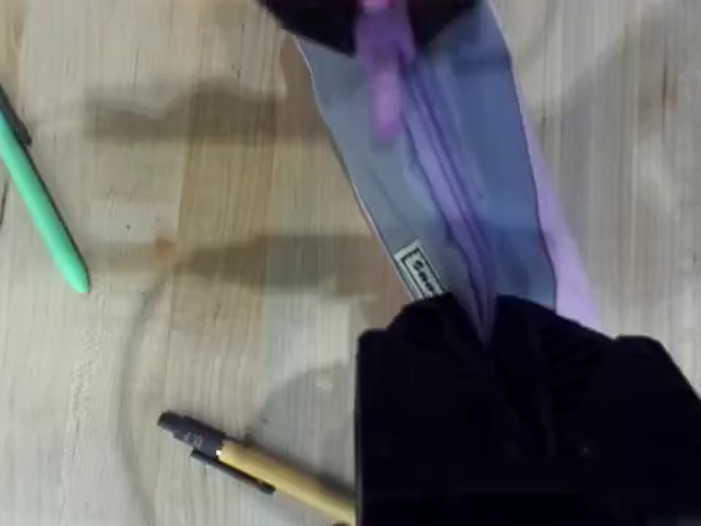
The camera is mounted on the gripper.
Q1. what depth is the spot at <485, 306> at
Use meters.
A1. 0.185 m

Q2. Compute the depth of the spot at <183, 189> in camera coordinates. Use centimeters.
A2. 27.1 cm

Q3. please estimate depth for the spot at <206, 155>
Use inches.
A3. 10.7 in

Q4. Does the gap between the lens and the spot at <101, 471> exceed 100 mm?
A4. yes

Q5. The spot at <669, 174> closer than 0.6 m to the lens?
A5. yes

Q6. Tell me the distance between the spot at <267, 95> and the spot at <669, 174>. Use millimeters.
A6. 209 mm

